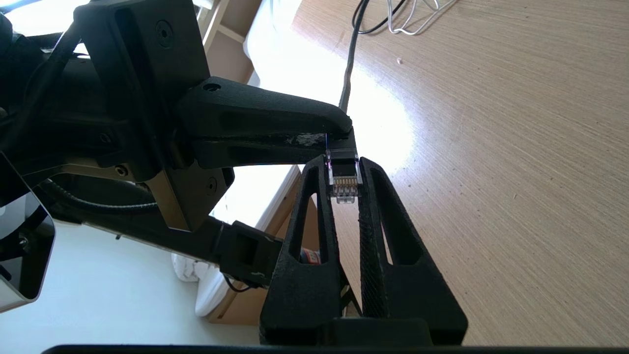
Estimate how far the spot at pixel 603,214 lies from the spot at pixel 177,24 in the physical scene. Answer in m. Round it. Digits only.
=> 0.31
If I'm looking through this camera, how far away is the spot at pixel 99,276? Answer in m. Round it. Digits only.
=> 1.90
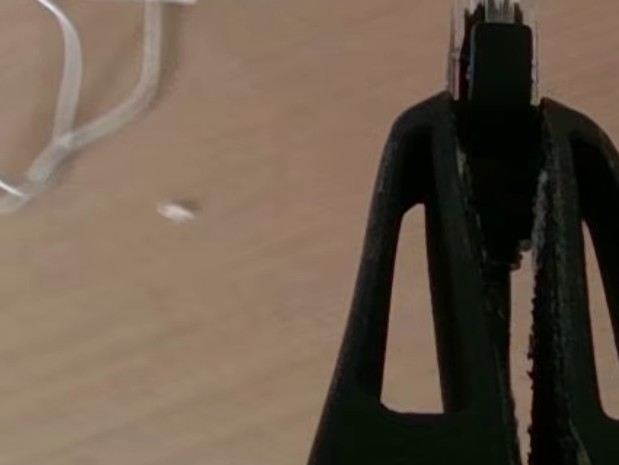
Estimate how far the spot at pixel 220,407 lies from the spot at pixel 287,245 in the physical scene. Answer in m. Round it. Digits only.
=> 0.06
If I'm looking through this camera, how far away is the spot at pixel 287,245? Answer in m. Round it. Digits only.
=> 0.36
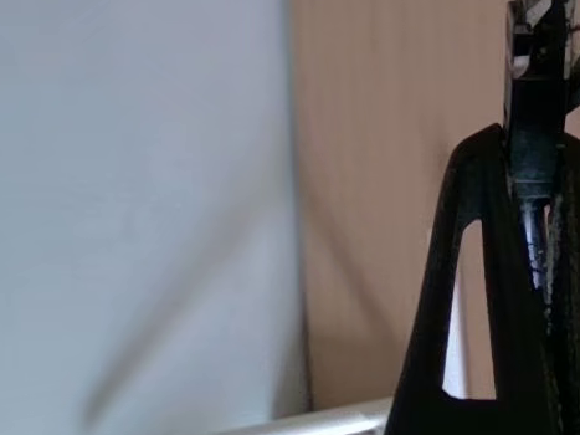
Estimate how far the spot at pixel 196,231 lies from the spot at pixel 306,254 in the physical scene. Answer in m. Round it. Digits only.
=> 0.08
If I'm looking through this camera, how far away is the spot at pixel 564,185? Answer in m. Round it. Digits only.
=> 0.11
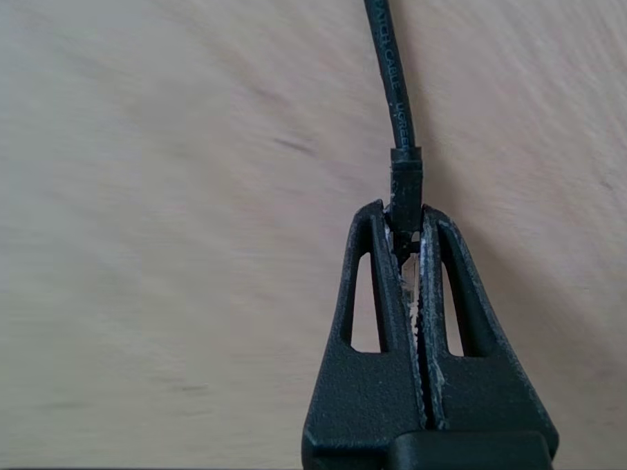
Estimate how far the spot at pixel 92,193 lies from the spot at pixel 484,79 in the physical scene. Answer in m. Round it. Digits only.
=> 0.10
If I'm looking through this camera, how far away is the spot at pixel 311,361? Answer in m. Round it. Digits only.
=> 0.14
